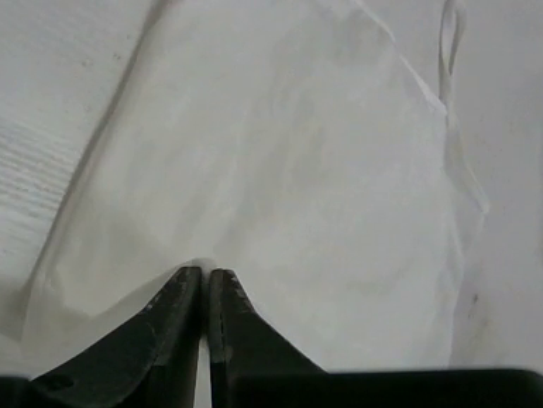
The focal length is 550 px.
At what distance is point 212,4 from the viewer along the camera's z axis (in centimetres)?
25.8

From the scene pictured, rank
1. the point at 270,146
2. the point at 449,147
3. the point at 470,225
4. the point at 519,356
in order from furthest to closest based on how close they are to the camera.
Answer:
the point at 519,356 > the point at 470,225 > the point at 449,147 > the point at 270,146

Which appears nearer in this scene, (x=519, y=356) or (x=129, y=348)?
(x=129, y=348)

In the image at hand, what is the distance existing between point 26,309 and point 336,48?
0.771 ft

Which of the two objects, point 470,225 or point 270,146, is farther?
point 470,225

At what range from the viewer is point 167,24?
0.237 m

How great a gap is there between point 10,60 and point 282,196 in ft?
0.501

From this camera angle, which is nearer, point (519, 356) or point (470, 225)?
point (470, 225)

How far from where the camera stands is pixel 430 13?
43.5 centimetres

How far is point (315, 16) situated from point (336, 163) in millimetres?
85

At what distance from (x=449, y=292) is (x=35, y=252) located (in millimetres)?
346

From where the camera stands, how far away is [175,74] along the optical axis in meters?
0.240

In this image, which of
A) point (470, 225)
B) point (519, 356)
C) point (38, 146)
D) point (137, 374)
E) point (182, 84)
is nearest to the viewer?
point (137, 374)

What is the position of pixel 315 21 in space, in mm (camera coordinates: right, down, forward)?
(24, -104, 320)

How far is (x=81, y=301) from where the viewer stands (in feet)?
0.660

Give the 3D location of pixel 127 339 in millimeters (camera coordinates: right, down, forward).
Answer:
(-25, 23, 92)

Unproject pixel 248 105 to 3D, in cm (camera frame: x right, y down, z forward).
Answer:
(-1.2, -4.9, 27.5)

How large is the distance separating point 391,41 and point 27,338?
30.6 cm

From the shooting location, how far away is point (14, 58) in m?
0.185

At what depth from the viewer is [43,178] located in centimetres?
19.1

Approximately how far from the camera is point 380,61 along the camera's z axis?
1.228 ft

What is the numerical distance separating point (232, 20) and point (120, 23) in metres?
0.066

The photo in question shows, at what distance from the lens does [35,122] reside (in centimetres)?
19.0
